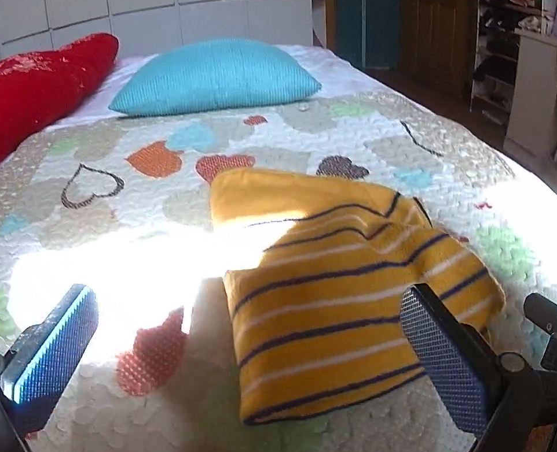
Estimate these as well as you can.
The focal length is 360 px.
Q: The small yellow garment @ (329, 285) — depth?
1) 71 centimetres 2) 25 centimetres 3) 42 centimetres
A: 2) 25 centimetres
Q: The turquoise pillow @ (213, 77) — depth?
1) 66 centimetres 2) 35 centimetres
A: 1) 66 centimetres
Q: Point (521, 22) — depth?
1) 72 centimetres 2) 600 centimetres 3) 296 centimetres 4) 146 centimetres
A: 4) 146 centimetres
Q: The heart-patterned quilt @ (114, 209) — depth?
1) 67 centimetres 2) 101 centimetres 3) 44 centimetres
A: 3) 44 centimetres
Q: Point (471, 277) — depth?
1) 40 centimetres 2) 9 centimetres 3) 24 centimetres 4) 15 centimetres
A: 3) 24 centimetres
